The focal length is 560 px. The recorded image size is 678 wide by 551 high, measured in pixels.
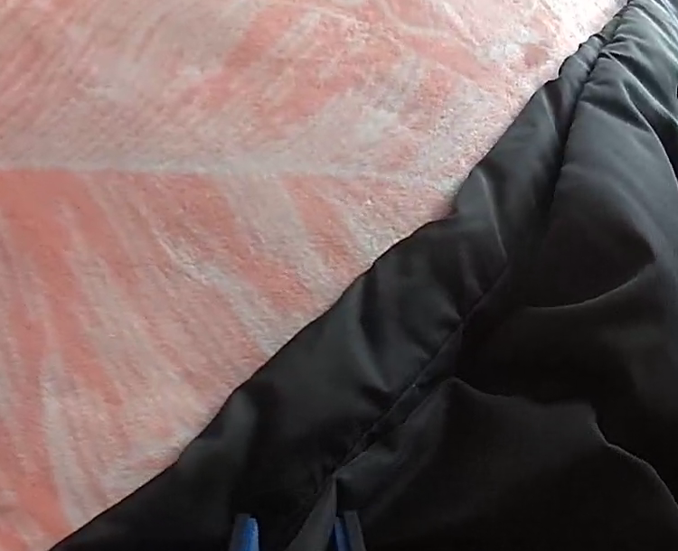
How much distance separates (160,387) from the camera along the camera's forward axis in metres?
0.120

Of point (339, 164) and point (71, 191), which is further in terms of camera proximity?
point (339, 164)

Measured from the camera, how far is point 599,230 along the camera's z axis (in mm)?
152

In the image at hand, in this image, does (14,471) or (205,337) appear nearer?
(14,471)

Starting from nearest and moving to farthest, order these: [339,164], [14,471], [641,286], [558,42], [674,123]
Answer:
[14,471]
[641,286]
[339,164]
[674,123]
[558,42]

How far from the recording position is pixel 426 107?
18.6 centimetres

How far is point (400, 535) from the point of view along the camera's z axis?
0.371 ft

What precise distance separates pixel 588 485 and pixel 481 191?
9.3cm

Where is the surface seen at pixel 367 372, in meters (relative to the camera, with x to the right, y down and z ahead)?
(0.007, 0.023, 0.131)

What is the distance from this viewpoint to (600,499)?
0.373 feet

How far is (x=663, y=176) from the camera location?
0.181 meters

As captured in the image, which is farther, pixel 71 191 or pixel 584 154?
pixel 584 154

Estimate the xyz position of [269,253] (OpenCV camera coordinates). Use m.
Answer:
(-0.018, -0.006, 0.143)

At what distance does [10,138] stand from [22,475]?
86 millimetres

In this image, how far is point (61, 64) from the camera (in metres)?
0.138

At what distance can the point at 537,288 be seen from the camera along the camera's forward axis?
0.152 meters

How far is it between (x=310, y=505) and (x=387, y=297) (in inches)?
2.21

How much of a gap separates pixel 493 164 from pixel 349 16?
0.074 metres

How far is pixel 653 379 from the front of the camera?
0.129m

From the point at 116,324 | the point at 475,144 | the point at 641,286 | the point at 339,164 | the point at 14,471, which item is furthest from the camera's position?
the point at 475,144

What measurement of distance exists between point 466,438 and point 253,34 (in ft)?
0.447

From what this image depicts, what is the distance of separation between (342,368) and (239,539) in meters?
0.048

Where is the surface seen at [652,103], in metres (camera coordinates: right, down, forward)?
(0.141, -0.084, 0.215)
